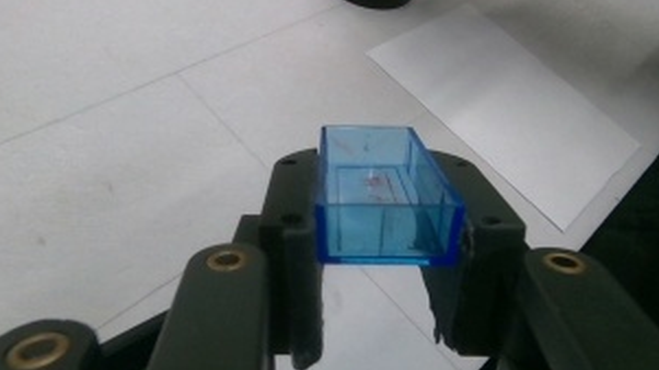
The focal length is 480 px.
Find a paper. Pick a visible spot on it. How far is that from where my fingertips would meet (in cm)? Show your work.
Where the fingertips would meet: at (358, 216), depth ≈ 10.8 cm
Paper: at (548, 141), depth ≈ 27.8 cm
Ahead = object depth - fingertip depth = 27.8 - 10.8 = 17.0 cm
Right of the fingertips ≈ 11.9 cm
Down from the fingertips ≈ -5.1 cm
Distance = √(ahead² + right² + down²) = √(17.0² + 11.9² + (-5.1)²) = 21.4 cm
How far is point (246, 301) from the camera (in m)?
0.070
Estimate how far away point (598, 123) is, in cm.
29.7
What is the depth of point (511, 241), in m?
0.085
